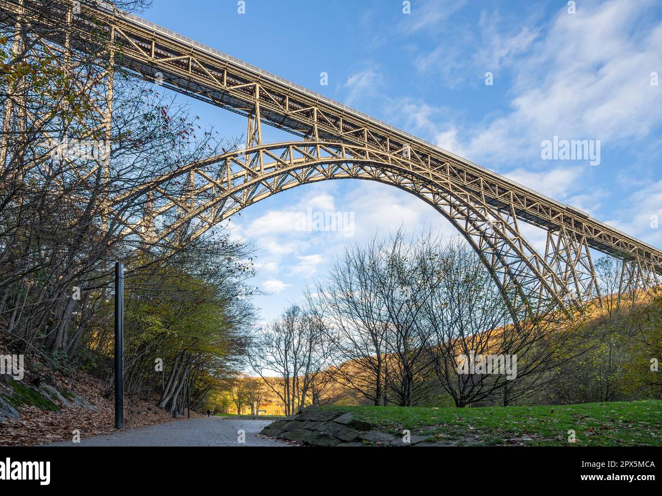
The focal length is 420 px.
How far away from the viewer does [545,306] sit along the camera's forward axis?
13150mm

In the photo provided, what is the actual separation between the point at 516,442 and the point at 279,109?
1813cm

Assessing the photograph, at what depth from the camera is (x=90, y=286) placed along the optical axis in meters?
10.6

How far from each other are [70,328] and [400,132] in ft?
68.0

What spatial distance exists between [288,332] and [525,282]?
86.7ft

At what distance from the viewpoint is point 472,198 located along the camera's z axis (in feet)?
101

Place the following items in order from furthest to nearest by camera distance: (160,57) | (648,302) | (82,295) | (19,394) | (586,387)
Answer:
(648,302) > (586,387) > (160,57) > (82,295) > (19,394)

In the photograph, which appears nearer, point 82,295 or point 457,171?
point 82,295

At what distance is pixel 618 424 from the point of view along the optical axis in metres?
6.86

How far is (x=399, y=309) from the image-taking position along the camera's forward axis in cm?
1401

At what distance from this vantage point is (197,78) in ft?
58.0

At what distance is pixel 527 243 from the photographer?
30894 millimetres

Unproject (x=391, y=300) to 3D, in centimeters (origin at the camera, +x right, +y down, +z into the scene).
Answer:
(204, 177, 1431)

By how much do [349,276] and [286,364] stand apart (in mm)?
26093

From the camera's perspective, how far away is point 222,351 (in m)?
21.7

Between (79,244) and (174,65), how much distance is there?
11.7 m

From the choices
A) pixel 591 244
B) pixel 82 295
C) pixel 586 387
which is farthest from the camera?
pixel 591 244

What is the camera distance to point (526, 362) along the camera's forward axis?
13213 millimetres

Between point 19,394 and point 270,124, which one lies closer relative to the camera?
point 19,394

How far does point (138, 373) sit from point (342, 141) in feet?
53.0

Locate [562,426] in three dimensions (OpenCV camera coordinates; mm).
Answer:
(3640, 2812, 6714)

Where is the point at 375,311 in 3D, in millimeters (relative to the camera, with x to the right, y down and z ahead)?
(1547, 2210, 14737)

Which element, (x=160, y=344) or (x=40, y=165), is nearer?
(x=40, y=165)
